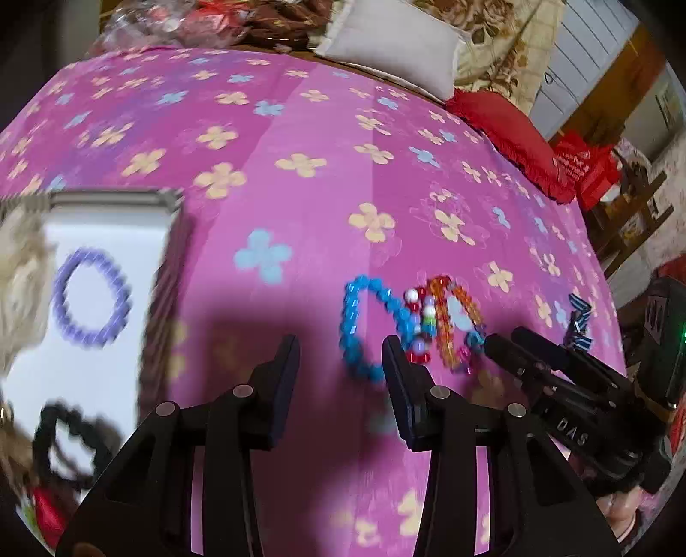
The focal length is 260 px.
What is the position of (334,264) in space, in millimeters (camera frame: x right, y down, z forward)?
(-3, -11, 180)

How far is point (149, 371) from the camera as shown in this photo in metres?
0.092

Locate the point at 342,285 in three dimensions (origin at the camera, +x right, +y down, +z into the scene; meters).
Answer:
(0.002, 0.003, 0.174)

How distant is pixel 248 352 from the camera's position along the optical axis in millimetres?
136

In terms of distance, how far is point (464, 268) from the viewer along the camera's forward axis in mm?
223

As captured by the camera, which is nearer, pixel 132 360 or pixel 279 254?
pixel 132 360

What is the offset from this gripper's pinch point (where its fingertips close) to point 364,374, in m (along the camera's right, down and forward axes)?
(0.015, 0.021, 0.019)

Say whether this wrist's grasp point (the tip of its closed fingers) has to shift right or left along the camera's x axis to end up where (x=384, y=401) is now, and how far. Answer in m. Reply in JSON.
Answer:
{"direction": "right", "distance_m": 0.028}

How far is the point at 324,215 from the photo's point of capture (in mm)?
198

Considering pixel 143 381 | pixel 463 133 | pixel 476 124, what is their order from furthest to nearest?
pixel 476 124 → pixel 463 133 → pixel 143 381

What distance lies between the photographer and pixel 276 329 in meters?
0.147

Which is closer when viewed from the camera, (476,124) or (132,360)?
(132,360)

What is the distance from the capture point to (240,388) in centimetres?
7.9

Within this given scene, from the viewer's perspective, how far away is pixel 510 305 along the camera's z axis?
0.735 feet

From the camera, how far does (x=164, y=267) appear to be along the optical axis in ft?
0.364

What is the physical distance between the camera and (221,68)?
28.4 centimetres

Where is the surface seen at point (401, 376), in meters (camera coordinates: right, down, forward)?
(0.022, 0.034, 0.088)

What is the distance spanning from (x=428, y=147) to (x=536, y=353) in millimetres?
289

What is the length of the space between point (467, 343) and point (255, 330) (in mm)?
153

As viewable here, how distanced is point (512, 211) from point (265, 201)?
34.8 cm

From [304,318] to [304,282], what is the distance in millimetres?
24

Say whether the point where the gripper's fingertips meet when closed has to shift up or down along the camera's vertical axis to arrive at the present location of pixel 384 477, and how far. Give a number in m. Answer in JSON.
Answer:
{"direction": "down", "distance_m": 0.082}

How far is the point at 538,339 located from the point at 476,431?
0.528ft

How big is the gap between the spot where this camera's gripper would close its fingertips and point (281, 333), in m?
0.037

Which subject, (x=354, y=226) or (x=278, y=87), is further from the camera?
(x=278, y=87)

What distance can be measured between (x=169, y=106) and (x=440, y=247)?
338 millimetres

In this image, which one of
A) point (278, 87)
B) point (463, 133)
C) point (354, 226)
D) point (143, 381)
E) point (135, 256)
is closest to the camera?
point (143, 381)
